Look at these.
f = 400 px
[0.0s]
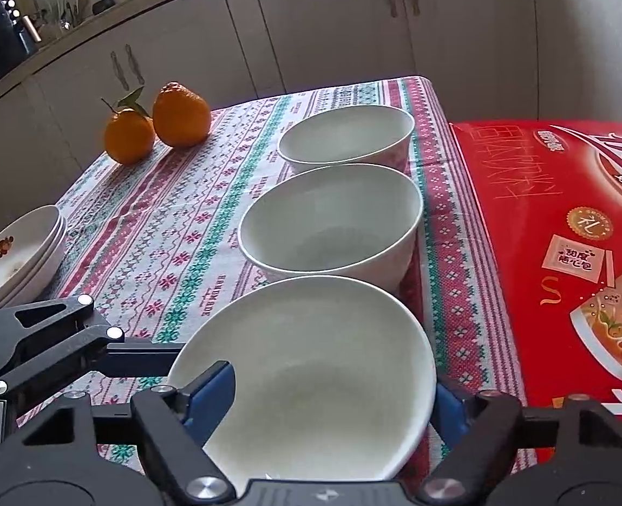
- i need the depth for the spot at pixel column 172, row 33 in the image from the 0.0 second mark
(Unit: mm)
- 1004 millimeters
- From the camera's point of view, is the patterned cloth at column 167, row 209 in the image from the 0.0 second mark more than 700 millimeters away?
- no
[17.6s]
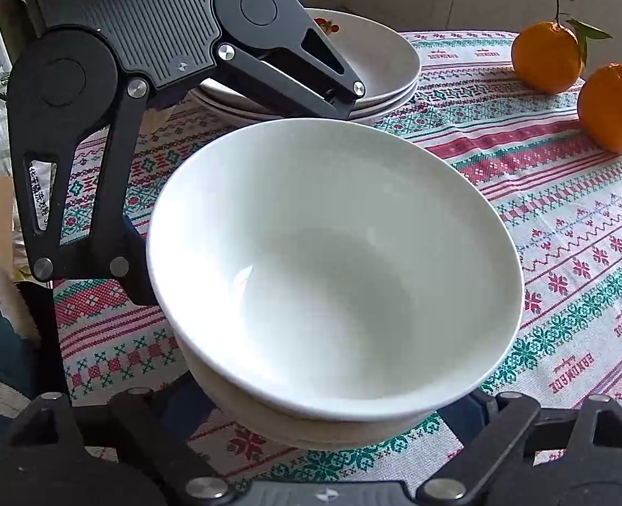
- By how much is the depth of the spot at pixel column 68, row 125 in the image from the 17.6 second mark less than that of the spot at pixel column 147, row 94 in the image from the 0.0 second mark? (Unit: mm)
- 1024 millimeters
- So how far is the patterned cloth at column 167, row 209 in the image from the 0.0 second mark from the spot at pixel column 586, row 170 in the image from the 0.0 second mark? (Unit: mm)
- 413 millimeters
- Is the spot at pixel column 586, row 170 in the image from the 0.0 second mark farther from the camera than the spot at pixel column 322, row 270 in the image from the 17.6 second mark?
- yes
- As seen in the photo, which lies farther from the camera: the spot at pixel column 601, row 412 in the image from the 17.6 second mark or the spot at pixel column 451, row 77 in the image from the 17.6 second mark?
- the spot at pixel column 451, row 77 in the image from the 17.6 second mark
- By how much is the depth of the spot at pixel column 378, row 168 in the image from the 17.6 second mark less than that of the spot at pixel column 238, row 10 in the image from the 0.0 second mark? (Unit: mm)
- 817 millimeters
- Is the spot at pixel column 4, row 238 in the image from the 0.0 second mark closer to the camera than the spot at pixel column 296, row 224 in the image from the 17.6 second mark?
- no
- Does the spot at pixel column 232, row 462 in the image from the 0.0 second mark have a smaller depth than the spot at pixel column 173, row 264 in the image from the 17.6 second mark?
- no
